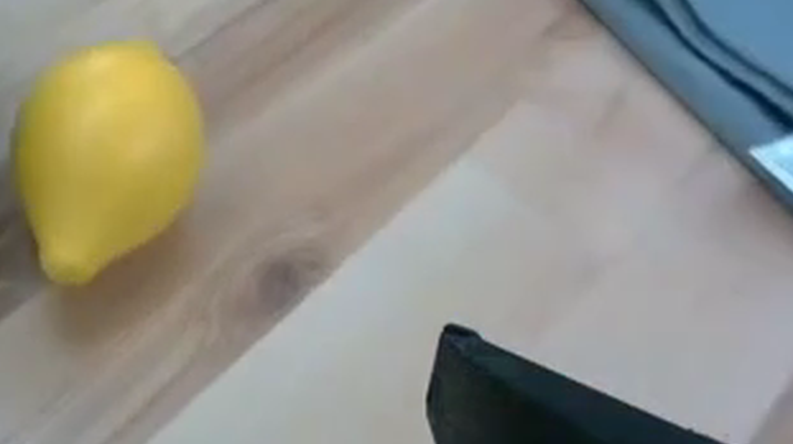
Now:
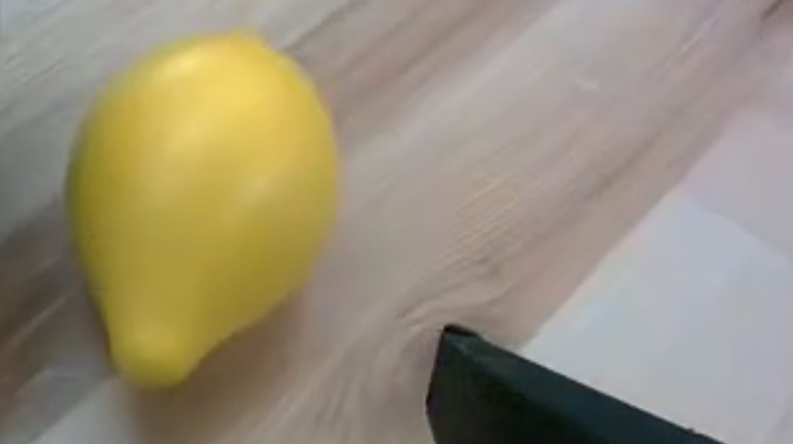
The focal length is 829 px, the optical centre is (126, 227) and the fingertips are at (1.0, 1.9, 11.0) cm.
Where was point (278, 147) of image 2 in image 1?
[158, 122]
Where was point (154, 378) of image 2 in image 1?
[67, 281]
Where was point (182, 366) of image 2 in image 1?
[86, 274]
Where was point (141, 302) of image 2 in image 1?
[60, 230]
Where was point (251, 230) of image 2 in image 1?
[136, 179]
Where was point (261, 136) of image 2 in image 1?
[146, 115]
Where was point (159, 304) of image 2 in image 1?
[72, 232]
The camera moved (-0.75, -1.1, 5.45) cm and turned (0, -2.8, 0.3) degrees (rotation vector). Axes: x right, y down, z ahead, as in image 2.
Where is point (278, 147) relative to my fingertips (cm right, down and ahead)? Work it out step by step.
Match in image 1: (158, 122)
Lens distortion: small
Corrected for the turn = (158, 122) rotated by (0, 2.8, -0.3) degrees = (198, 121)
Disparity in x = 198 − 278 = -80 px
Pixels from centre = 198 − 126 = 72 px
Depth = (focal length × move right − pixels from centre × move ahead) / disparity = (829 × (-0.75) − 72 × 5.45) / (-80) = (-621.75 − 392.4) / (-80) = -1014.15 / (-80) = 12.7 cm
Right of the camera = (x − centre x) × depth / focal length = (278 − 126) × 12.7 / 829 = 2.3 cm
Down from the camera = (y − centre y) × depth / focal length = (147 − 227) × 12.7 / 829 = -1.2 cm
From the fingertips = (right, down, depth) − fingertips = (2.3, -1.2, 12.7) − (1.0, 1.9, 11.0) = (1.3, -3.1, 1.7) cm
Is that point where the fingertips would close? no
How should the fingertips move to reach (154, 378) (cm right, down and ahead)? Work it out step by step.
Match in image 1: (67, 281)
Lens distortion: small
Corrected for the turn = (67, 281) rotated by (0, 2.8, -0.3) degrees = (108, 281)
Disparity in y = 281 − 378 = -97 px
Pixels from centre = 281 − 227 = 54 px
Depth = (focal length × move down − pixels from centre × move ahead) / disparity = (829 × (-1.1) − 54 × 5.45) / (-97) = (-911.9 − 294.3) / (-97) = -1206.2 / (-97) = 12.4 cm
Right of the camera = (x − centre x) × depth / focal length = (154 − 126) × 12.4 / 829 = 0.4 cm
Down from the camera = (y − centre y) × depth / focal length = (378 − 227) × 12.4 / 829 = 2.3 cm
From the fingertips = (right, down, depth) − fingertips = (0.4, 2.3, 12.4) − (1.0, 1.9, 11.0) = (-0.6, 0.4, 1.4) cm
Is that point where the fingertips would close? maybe
